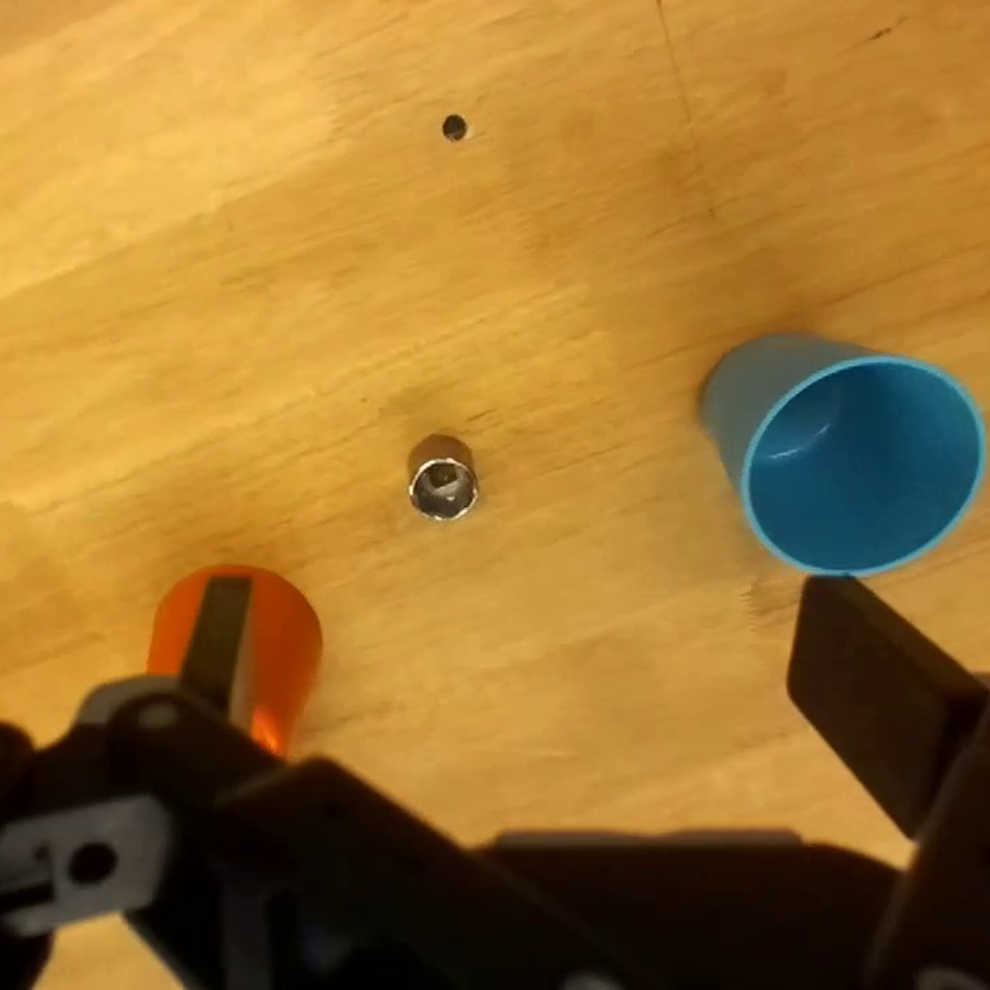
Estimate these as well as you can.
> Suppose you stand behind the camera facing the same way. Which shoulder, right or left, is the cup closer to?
Right
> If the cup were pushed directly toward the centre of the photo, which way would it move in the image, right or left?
Left
